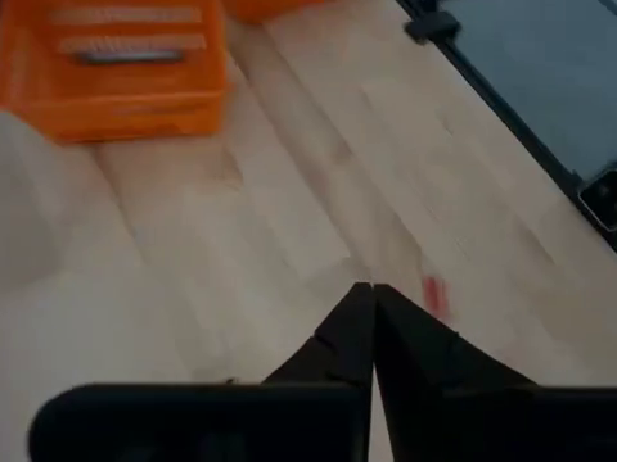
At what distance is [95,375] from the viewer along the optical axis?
26.8 centimetres

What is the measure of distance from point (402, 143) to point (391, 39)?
0.440ft

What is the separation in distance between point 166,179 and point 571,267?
335mm

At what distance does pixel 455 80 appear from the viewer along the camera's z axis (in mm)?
408

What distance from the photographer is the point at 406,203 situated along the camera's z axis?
341mm

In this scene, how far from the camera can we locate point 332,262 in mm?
313

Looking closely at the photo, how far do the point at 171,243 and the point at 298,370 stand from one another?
0.874 feet

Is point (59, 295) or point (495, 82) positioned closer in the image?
point (59, 295)

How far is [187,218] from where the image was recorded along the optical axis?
320mm

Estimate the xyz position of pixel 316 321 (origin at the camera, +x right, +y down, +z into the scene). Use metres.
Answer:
(0.006, 0.064, 0.292)

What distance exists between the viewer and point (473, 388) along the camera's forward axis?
0.06m

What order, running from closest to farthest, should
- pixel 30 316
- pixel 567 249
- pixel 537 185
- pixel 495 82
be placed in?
pixel 30 316, pixel 567 249, pixel 537 185, pixel 495 82

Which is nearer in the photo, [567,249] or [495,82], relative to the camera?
[567,249]

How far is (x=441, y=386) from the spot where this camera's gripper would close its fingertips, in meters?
0.05

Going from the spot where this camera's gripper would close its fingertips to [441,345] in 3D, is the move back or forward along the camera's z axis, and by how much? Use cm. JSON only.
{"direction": "back", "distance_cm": 3.9}

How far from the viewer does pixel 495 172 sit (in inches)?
14.25

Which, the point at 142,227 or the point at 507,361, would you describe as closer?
the point at 507,361

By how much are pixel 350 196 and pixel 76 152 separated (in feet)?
0.71

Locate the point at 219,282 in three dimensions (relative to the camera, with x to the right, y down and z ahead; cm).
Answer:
(-6.2, 3.7, 30.0)

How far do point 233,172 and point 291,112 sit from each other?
81 millimetres

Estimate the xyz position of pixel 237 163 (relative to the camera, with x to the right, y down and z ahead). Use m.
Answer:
(-0.057, -0.055, 0.345)

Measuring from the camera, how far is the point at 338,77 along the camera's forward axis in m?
0.40

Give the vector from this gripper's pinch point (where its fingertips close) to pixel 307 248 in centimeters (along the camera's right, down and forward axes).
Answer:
(-1.9, -0.7, 20.8)

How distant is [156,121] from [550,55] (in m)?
1.84

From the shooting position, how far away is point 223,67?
0.33 meters

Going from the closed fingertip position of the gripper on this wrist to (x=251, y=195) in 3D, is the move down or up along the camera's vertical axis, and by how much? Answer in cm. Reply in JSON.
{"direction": "up", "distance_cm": 4.8}

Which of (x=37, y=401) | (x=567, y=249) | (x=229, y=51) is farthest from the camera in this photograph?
(x=229, y=51)
